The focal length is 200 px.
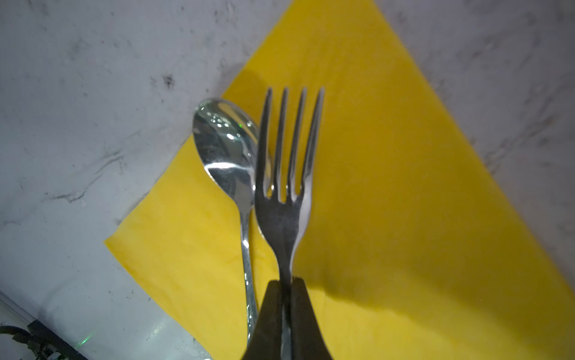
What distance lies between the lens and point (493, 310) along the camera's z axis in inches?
2.89

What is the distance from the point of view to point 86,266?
0.192 meters

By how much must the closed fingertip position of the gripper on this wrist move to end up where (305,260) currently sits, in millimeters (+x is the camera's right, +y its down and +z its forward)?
(11, -12, 1)

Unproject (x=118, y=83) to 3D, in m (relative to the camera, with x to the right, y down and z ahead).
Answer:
(-0.088, -0.045, 0.107)

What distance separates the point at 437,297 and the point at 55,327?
0.475m

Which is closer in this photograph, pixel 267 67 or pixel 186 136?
pixel 267 67

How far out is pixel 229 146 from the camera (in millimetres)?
74

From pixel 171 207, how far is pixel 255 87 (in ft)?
0.273

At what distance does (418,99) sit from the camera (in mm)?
63

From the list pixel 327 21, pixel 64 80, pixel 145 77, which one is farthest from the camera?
pixel 64 80

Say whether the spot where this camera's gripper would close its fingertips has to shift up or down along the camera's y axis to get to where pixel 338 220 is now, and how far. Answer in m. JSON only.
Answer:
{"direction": "up", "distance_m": 0.033}

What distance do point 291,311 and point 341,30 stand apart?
0.303ft

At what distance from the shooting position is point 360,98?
0.225 ft

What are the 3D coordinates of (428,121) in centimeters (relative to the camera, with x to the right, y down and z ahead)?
(4.6, -1.6, 6.4)

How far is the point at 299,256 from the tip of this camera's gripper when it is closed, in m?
0.016

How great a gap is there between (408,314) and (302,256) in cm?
4.9

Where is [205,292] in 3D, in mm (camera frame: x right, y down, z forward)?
(-51, 72, 131)

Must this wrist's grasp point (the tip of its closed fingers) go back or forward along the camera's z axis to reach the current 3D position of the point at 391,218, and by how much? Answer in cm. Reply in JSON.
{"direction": "back", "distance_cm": 1.8}

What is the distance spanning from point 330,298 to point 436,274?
0.150 ft

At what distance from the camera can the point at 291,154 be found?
0.249ft

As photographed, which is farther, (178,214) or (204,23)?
(178,214)

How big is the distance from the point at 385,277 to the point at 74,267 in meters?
0.286

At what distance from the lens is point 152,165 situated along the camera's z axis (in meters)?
0.117

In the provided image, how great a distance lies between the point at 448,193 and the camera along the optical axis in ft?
0.223

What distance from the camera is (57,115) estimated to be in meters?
0.135

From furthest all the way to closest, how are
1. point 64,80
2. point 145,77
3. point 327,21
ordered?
point 64,80 → point 145,77 → point 327,21

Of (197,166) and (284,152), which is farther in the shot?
(197,166)
